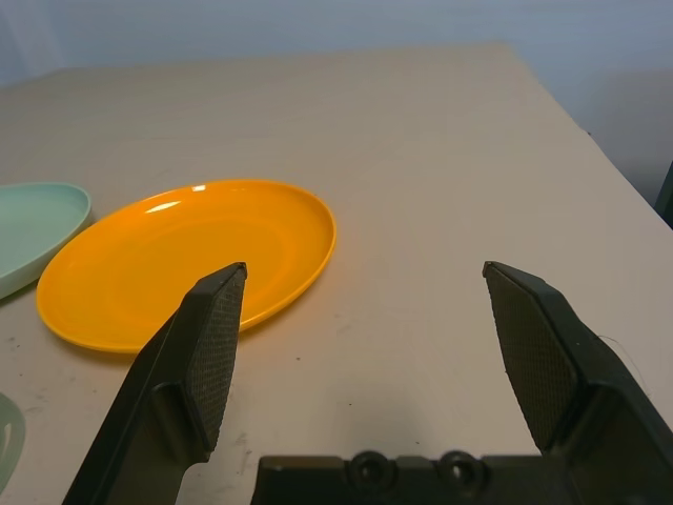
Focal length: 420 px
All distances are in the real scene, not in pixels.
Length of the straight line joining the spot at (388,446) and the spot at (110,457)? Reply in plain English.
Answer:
Estimated: 133 millimeters.
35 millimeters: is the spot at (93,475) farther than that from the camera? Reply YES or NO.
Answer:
YES
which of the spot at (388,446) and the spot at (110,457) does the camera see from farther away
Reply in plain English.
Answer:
the spot at (388,446)
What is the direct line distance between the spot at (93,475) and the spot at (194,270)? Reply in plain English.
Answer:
They're about 220 millimeters apart.
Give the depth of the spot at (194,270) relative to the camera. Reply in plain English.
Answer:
276 millimeters from the camera.
